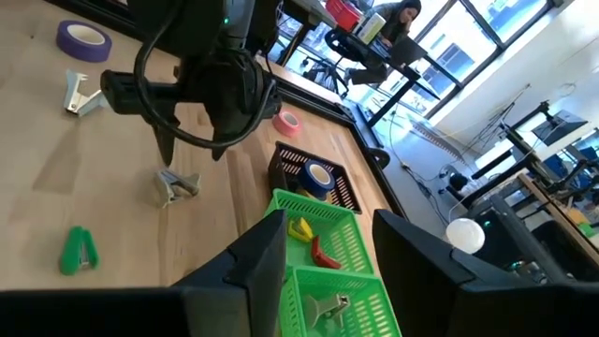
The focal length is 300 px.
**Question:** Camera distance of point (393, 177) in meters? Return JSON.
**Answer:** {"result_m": 3.11}

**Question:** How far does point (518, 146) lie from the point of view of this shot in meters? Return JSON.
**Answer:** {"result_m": 3.23}

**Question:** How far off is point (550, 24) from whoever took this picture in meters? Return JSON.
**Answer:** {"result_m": 3.83}

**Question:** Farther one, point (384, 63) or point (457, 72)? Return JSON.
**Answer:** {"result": "point (457, 72)"}

